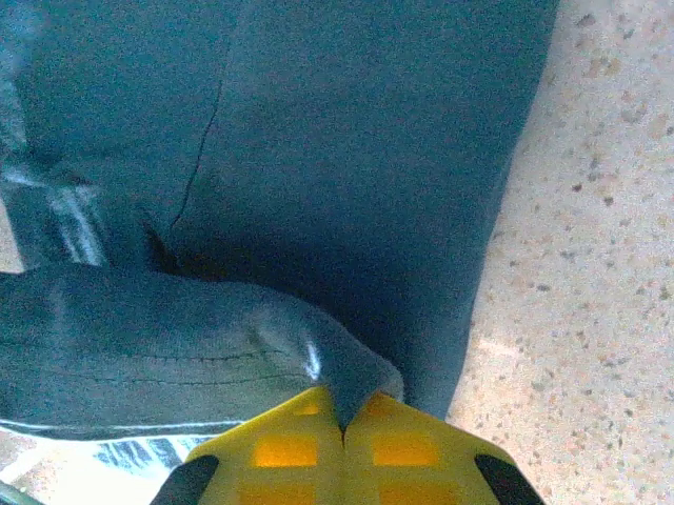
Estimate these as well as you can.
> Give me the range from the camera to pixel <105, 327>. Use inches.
5.0
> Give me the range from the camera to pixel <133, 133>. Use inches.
6.1
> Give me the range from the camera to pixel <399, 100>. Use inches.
4.5
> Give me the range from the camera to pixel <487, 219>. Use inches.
4.8
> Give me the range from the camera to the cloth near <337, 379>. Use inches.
3.7
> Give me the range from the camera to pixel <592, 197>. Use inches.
4.3
